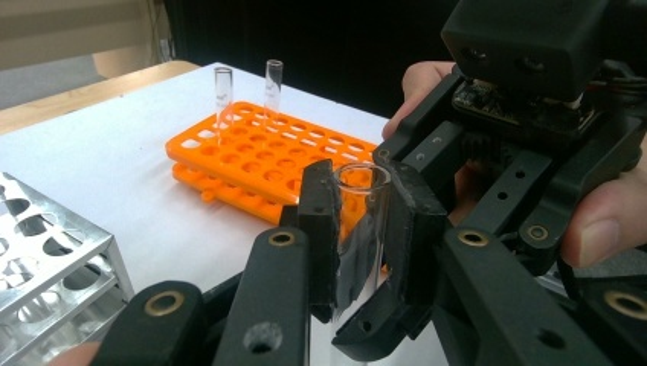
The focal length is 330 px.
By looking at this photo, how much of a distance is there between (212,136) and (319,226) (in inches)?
10.84

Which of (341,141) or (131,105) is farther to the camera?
(131,105)

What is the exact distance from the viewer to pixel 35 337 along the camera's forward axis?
167mm

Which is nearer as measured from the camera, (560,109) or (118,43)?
(560,109)

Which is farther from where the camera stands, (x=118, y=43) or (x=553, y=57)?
(x=118, y=43)

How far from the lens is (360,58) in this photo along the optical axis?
3.645 ft

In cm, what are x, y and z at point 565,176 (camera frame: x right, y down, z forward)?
(7.3, -0.2, 9.9)

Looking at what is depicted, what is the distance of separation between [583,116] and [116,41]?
1903mm

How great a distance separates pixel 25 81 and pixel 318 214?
2428 millimetres

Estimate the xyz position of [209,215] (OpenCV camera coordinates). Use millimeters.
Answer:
(-105, 30, 306)

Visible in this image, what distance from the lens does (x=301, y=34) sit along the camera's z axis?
3.906 feet

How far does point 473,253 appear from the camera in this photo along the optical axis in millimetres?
66

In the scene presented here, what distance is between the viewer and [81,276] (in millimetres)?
183

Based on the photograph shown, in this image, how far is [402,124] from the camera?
140 millimetres

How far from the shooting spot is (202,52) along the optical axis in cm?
138.1

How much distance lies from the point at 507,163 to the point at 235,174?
0.21m

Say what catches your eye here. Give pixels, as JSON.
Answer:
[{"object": "clear glass test tube", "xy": [362, 229]}]

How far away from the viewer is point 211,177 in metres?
0.32
